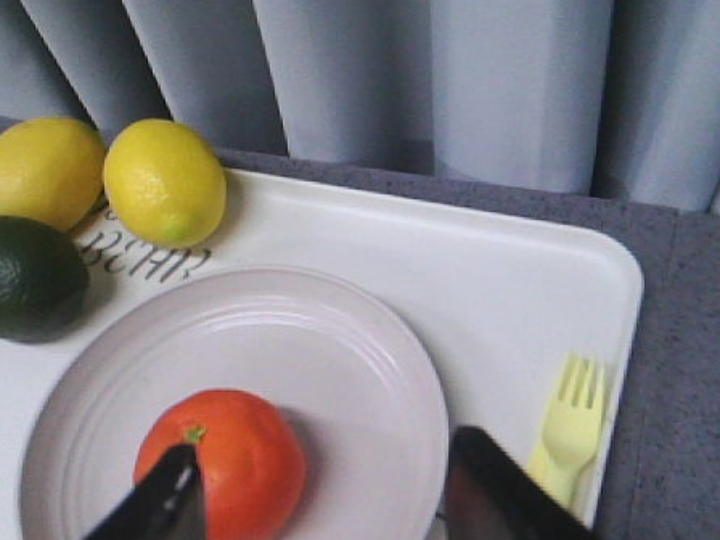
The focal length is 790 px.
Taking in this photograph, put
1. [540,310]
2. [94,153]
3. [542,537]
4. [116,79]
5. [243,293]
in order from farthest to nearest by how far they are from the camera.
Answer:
[116,79] → [94,153] → [243,293] → [540,310] → [542,537]

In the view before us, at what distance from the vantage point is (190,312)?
0.427 meters

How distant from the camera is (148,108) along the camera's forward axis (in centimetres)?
54.4

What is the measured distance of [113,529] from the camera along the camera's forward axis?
0.282 feet

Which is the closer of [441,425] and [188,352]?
[441,425]

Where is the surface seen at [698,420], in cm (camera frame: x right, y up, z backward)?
(15.0, -6.7, -36.2)

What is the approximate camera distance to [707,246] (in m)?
0.418

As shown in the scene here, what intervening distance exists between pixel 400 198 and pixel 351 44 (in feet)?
0.290

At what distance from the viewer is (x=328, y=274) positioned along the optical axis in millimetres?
405

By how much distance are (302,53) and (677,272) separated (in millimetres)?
225

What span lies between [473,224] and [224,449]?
0.195 meters

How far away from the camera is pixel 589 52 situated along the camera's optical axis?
1.250 feet

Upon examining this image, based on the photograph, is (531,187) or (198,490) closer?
(198,490)

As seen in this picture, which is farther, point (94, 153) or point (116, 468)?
point (94, 153)

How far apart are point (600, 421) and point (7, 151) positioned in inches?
13.57

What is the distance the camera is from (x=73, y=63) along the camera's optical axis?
1.638ft

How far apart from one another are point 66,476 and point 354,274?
17.8 centimetres

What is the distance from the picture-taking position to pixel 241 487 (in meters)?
0.305

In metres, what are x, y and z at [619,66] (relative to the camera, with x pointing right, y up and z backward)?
(0.130, 0.102, -0.409)

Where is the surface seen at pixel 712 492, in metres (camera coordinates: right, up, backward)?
(0.147, -0.093, -0.342)

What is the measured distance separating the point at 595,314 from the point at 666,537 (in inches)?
4.29

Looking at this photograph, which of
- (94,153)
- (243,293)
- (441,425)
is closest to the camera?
(441,425)

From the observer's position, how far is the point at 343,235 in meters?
0.449
